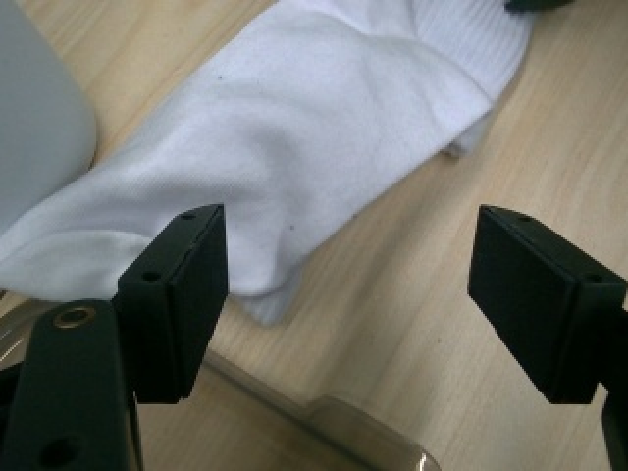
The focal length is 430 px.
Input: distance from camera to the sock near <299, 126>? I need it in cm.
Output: It's 13.1 centimetres away.
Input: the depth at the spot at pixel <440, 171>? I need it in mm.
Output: It's 150 millimetres away.
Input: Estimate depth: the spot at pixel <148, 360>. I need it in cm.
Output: Its depth is about 7.1 centimetres.
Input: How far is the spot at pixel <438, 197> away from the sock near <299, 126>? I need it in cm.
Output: Straight line: 5.4 centimetres.
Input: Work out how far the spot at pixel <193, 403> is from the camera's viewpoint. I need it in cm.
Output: It's 13.0 centimetres away.
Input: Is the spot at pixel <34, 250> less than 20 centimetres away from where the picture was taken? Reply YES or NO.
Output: YES
